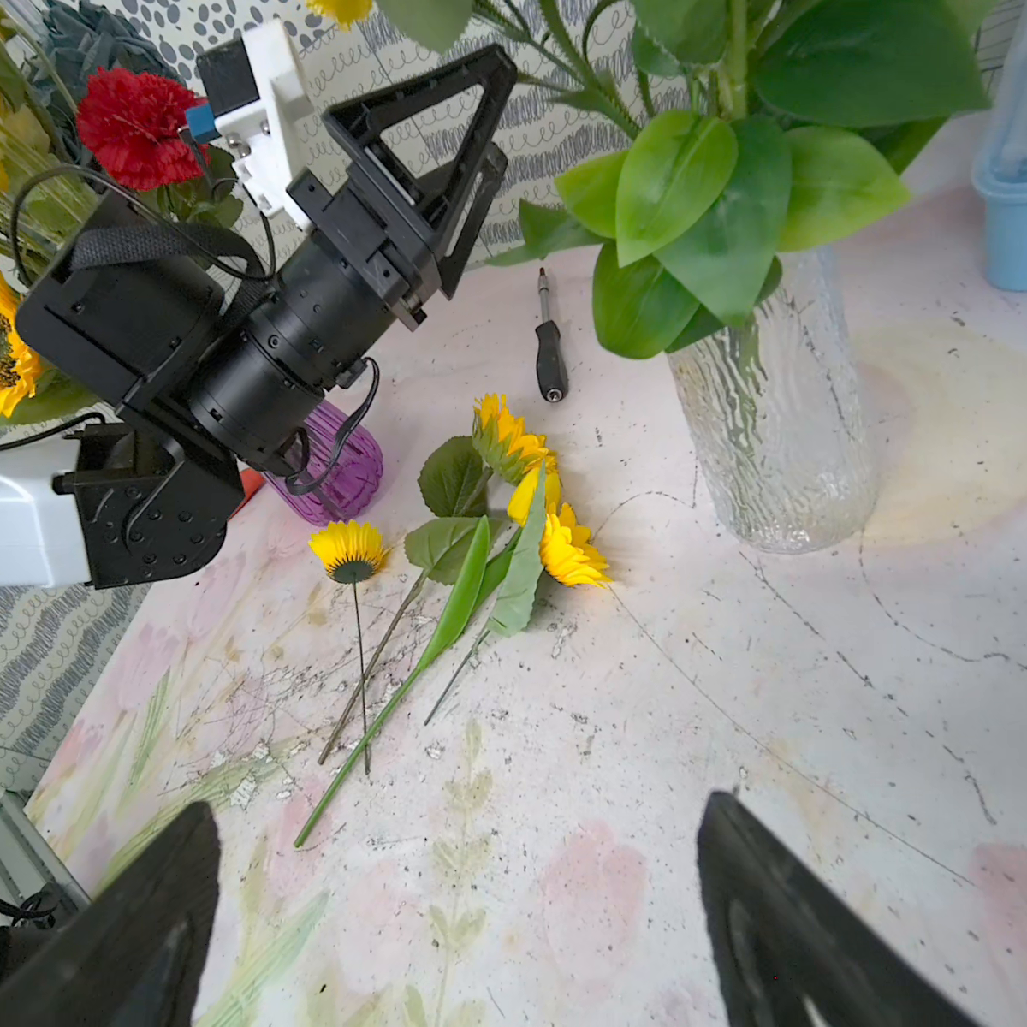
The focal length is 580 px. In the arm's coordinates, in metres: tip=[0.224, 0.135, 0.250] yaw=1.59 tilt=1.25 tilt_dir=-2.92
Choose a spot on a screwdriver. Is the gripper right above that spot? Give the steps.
Screwdriver: at (552, 369)
Where the gripper would land: (745, 970)
Offset right in the image ~ -0.029 m
Offset up in the image ~ 0.383 m
Image right, in the arm's axes = (cos(yaw), sin(yaw)) = (cos(1.59), sin(1.59)) = (-0.019, 1.000)
Image up, in the arm's axes = (-sin(yaw), cos(yaw)) = (-1.000, -0.019)
Move = offset right * image right + offset up * image up = -0.029 * (-0.019, 1.000) + 0.383 * (-1.000, -0.019) = (-0.382, -0.036) m
New position = tip + move = (0.224, 0.135) + (-0.382, -0.036) = (-0.158, 0.099) m
Length of the move = sqrt((-0.382)**2 + (-0.036)**2) = 0.384 m
Lined up (within 0.02 m)? 0.384 >= 0.02, so no
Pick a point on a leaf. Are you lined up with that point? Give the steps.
Leaf: at (683, 158)
Where the gripper would land: (745, 970)
Offset right in the image ~ 0.080 m, after correcting for the viewing angle (in raw pixels, the point is left of the landing spot)
Offset up in the image ~ 0.163 m
Image right, in the arm's axes = (cos(yaw), sin(yaw)) = (cos(1.59), sin(1.59)) = (-0.019, 1.000)
Image up, in the arm's axes = (-sin(yaw), cos(yaw)) = (-1.000, -0.019)
Move = offset right * image right + offset up * image up = 0.080 * (-0.019, 1.000) + 0.163 * (-1.000, -0.019) = (-0.165, 0.077) m
New position = tip + move = (0.224, 0.135) + (-0.165, 0.077) = (0.059, 0.212) m
Length of the move = sqrt((-0.165)**2 + 0.077**2) = 0.182 m
Lined up (within 0.02 m)? 0.182 >= 0.02, so no
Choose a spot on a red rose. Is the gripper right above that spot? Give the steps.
Red rose: at (129, 115)
Where the gripper would land: (745, 970)
Offset right in the image ~ -0.150 m
Offset up in the image ~ 0.328 m
Image right, in the arm's axes = (cos(yaw), sin(yaw)) = (cos(1.59), sin(1.59)) = (-0.019, 1.000)
Image up, in the arm's axes = (-sin(yaw), cos(yaw)) = (-1.000, -0.019)
Move = offset right * image right + offset up * image up = -0.150 * (-0.019, 1.000) + 0.328 * (-1.000, -0.019) = (-0.325, -0.156) m
New position = tip + move = (0.224, 0.135) + (-0.325, -0.156) = (-0.101, -0.021) m
Length of the move = sqrt((-0.325)**2 + (-0.156)**2) = 0.361 m
Lined up (within 0.02 m)? 0.361 >= 0.02, so no
